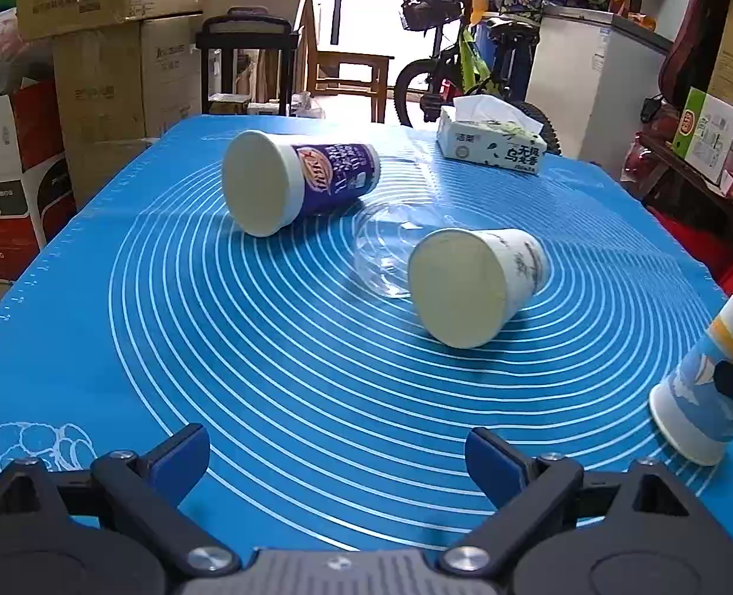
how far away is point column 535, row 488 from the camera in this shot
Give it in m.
Roughly 0.080 m
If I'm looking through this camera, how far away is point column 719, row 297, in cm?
Roughly 37.5 cm
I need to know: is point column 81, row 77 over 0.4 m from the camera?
Yes
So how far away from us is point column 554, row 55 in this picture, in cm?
Roughly 149.6 cm
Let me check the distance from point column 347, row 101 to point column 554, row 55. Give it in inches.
Roughly 43.5 in
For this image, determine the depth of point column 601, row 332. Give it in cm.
Roughly 29.1 cm
